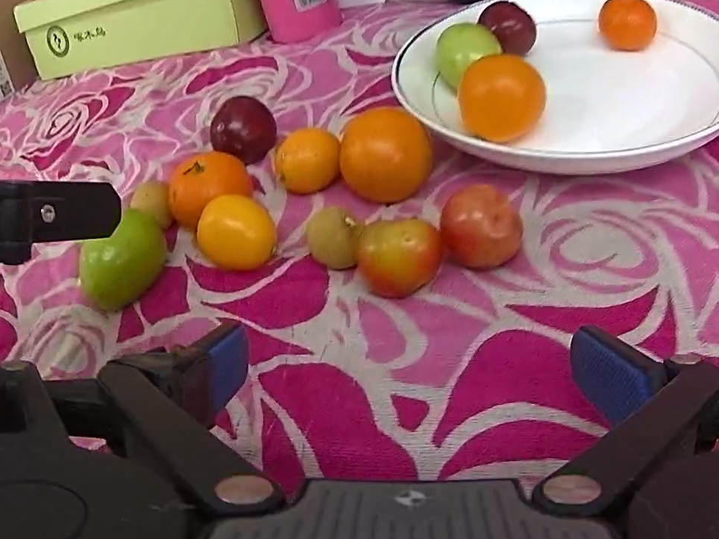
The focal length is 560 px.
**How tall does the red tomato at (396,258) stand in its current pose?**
It's 2.0cm tall.

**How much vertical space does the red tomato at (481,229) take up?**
I'd say 2.2cm.

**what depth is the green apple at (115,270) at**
Around 21.3cm.

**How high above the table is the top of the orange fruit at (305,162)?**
Its top is 2.0cm up.

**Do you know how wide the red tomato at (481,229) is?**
Somewhere near 2.9cm.

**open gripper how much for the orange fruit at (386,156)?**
4.1cm wide.

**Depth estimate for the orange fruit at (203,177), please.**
24.5cm from the camera.

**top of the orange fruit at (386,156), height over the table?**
It reaches 2.8cm.

